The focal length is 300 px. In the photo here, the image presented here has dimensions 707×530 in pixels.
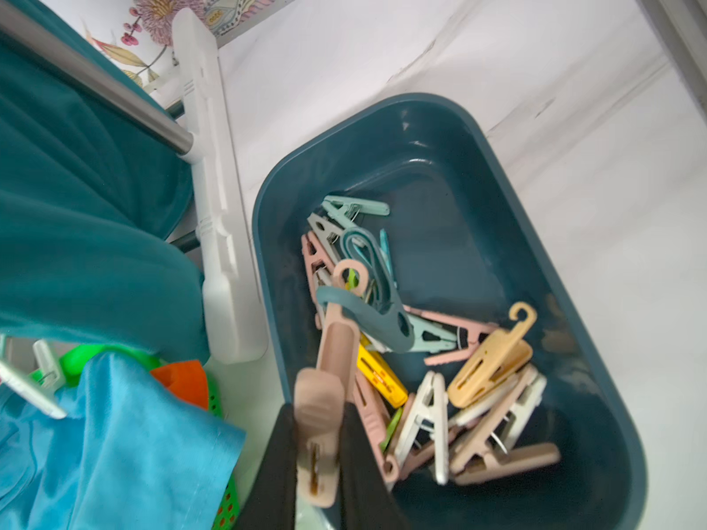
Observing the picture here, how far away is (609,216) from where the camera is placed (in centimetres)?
21.3

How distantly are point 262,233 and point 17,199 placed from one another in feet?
0.430

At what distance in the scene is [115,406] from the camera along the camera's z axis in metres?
0.171

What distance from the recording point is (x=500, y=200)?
0.177 meters

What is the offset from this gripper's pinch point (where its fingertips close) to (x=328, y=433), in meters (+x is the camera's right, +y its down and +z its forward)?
(0.004, -0.002, -0.008)

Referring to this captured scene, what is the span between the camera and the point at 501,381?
20.3 centimetres

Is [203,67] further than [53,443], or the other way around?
[203,67]

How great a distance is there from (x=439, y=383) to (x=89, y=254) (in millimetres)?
220

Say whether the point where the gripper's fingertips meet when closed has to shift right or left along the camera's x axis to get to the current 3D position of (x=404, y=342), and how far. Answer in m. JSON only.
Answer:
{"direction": "right", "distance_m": 0.035}

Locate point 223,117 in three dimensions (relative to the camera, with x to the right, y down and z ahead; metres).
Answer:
(-0.148, -0.156, 0.315)

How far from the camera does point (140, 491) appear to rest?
14.6 centimetres

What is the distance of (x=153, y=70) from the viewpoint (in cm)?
40.1

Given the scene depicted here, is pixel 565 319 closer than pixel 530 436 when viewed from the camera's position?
Yes

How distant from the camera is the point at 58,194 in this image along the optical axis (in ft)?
0.568

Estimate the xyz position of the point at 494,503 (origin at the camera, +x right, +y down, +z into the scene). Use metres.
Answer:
(0.078, 0.126, 0.185)

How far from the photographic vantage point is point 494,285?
21.9cm

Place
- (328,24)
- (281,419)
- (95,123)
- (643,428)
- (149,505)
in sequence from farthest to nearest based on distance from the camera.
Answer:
(328,24), (95,123), (643,428), (149,505), (281,419)

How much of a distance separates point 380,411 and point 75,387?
0.753ft

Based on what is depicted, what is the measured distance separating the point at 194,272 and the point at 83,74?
148 mm

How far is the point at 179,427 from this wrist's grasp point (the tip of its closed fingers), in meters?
0.112

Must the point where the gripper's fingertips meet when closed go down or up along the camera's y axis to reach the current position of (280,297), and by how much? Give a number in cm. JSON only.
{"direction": "up", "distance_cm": 2.5}

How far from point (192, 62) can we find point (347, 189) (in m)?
0.227

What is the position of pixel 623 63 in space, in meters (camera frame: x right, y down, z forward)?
(0.184, -0.130, 0.225)

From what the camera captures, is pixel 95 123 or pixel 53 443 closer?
pixel 53 443

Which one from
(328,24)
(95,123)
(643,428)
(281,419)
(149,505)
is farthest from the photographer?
(328,24)

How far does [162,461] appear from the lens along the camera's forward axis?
150 millimetres

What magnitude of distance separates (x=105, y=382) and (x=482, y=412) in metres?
0.250
